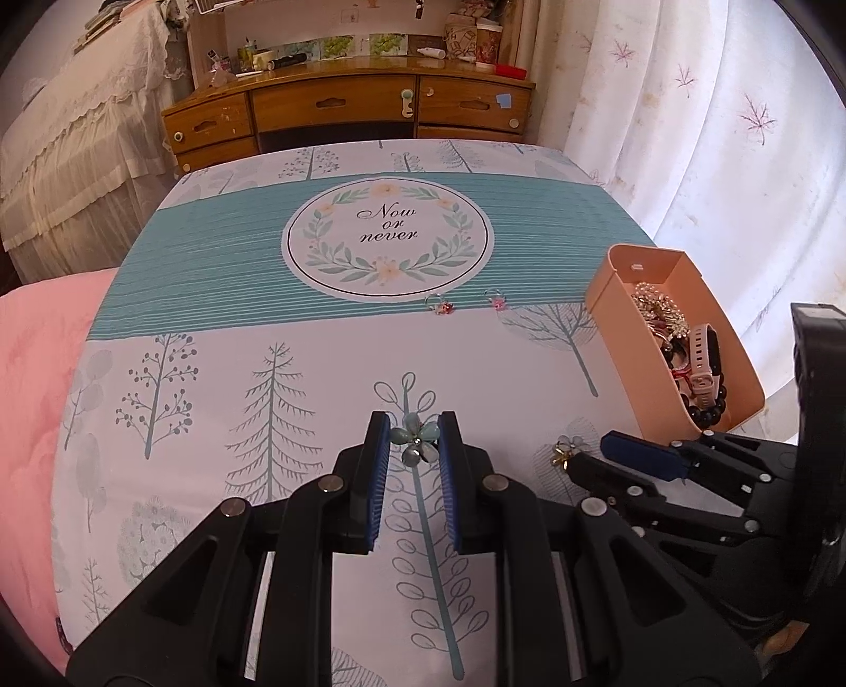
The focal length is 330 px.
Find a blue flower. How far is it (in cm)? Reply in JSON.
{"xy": [418, 435], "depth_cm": 12.8}
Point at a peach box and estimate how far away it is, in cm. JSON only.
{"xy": [659, 409], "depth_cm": 16.0}
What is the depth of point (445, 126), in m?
0.81
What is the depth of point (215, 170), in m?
0.39
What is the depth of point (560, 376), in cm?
20.4
